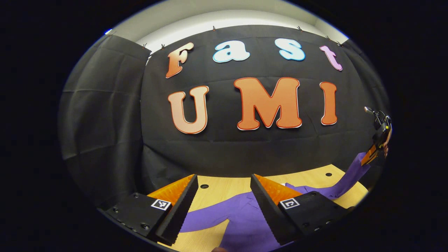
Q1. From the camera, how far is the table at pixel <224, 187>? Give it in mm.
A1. 638 millimetres

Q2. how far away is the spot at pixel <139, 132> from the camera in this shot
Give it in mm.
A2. 769 millimetres

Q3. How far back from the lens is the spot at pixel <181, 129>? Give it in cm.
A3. 75.5 centimetres

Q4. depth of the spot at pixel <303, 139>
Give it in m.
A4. 0.576 metres

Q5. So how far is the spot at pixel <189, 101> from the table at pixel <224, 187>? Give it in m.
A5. 0.688 metres

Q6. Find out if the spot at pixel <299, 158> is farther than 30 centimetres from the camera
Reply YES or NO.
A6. YES

